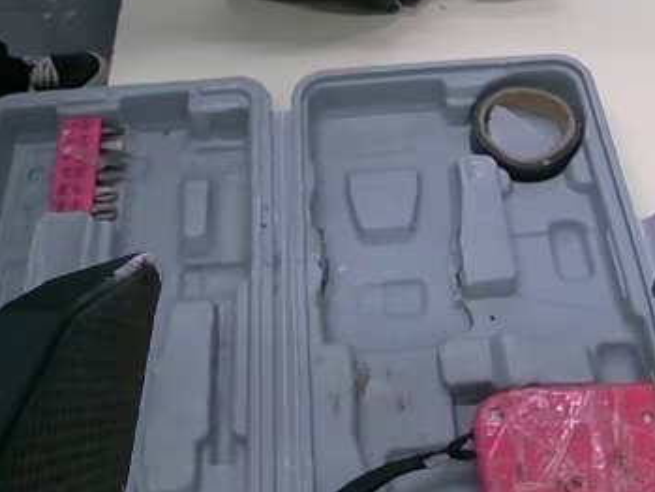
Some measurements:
Distance of the spot at (145, 483) from the lens? Tell me briefly.
Around 228 millimetres.
The spot at (485, 55) is how far from the camera? Tell me briefly.
320 millimetres or so.
Where along the depth axis is the spot at (620, 235), counting from the camera? Tell me briefly.
About 251 millimetres from the camera.
